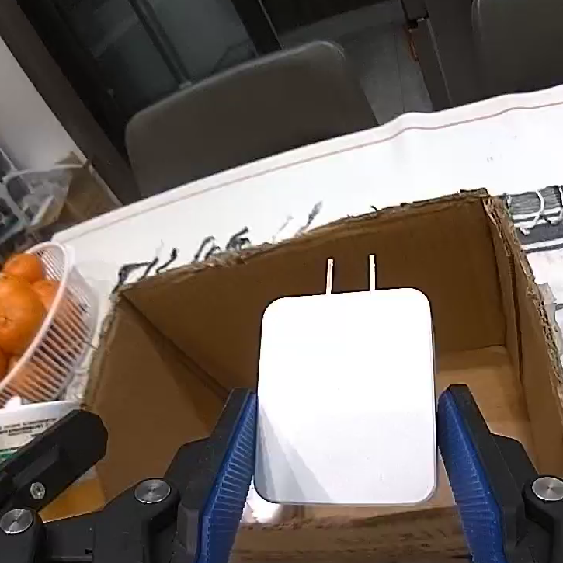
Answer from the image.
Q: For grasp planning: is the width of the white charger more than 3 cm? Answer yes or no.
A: Yes
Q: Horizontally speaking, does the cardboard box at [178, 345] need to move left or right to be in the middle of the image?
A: Right
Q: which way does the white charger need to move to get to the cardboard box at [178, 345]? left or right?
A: Left
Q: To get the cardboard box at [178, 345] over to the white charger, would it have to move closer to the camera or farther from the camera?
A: Closer
